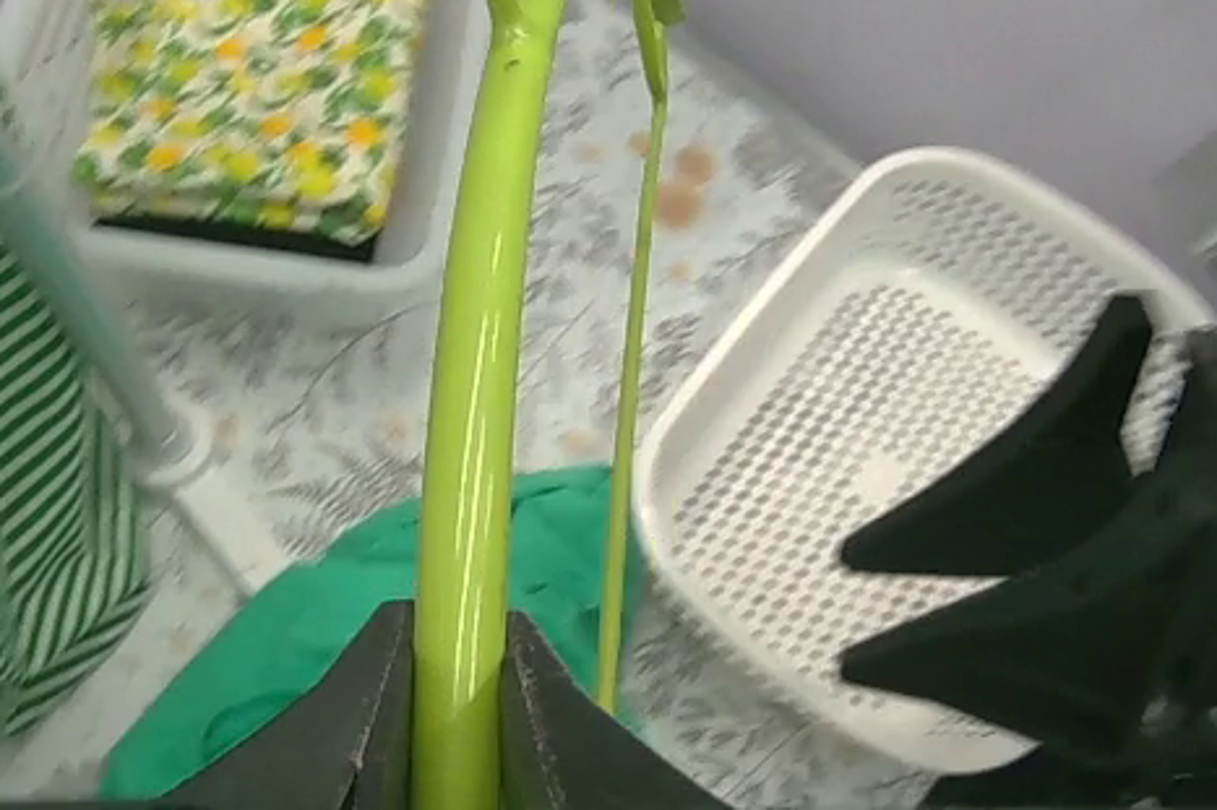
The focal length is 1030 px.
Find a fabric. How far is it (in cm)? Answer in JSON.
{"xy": [251, 74], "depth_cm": 63.0}
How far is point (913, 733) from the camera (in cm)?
52.7
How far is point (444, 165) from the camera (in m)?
0.555
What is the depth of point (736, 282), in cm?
66.9
